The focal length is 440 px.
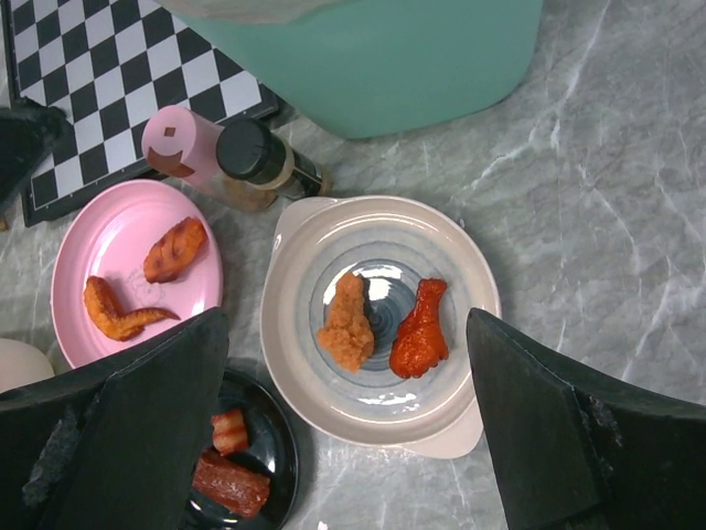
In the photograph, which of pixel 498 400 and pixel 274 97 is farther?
pixel 274 97

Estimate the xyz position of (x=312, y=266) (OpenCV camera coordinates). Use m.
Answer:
(-0.040, 0.003, 0.356)

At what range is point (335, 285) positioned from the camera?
0.348 meters

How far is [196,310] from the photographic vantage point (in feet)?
1.298

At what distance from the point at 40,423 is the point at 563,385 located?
0.284 feet

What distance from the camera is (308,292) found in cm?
35.6

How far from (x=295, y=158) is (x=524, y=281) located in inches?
7.35

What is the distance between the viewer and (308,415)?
0.331 m

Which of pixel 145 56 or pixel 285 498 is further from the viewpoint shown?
pixel 145 56

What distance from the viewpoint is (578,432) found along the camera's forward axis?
0.231 ft

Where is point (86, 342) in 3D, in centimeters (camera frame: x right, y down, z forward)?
(-26.9, 7.9, 42.1)

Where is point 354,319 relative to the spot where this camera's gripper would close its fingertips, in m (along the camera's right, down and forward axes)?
(0.000, 0.023, 0.165)

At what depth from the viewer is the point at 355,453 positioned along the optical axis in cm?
34.1

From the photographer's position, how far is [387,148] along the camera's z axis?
0.356 metres

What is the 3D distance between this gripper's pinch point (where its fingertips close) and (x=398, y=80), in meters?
0.171

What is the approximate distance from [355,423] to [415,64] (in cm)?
25.3

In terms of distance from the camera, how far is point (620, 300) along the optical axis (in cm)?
29.1

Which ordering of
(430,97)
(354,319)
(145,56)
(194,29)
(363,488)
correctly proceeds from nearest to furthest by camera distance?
(194,29)
(430,97)
(354,319)
(363,488)
(145,56)

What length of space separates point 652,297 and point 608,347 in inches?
1.71

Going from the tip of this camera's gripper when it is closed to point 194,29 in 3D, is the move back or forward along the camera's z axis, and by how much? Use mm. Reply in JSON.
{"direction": "forward", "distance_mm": 58}

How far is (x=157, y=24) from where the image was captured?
1.387 feet

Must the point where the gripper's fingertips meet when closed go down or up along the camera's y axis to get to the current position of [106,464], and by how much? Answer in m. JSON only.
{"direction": "down", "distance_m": 0.018}

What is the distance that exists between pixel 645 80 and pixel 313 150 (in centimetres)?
25.4

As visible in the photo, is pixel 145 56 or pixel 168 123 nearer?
pixel 168 123

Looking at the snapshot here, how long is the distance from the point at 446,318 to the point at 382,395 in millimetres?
77

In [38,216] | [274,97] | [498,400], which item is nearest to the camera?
[498,400]

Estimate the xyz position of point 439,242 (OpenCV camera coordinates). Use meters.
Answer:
(0.058, -0.015, 0.323)
